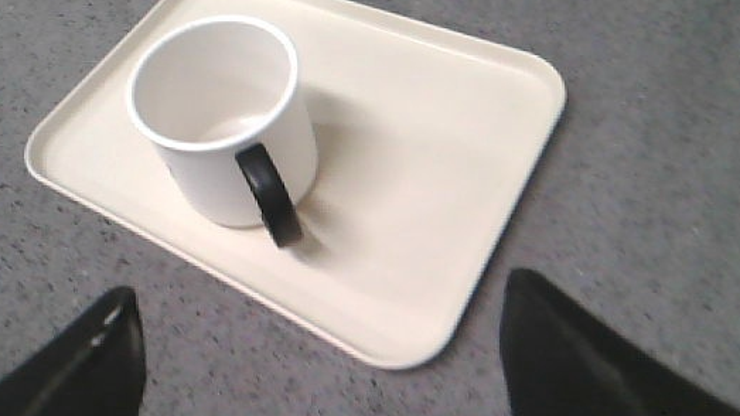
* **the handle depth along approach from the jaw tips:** 210 millimeters.
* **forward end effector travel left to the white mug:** 316 millimeters.
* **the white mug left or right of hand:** Left.
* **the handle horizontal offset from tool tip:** Left: 29 millimeters.
